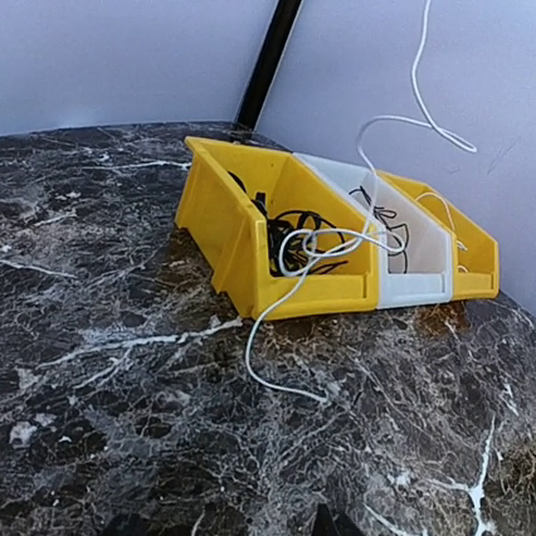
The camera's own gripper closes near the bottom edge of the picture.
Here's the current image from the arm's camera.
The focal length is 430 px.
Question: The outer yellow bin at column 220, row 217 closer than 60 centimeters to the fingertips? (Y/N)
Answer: Y.

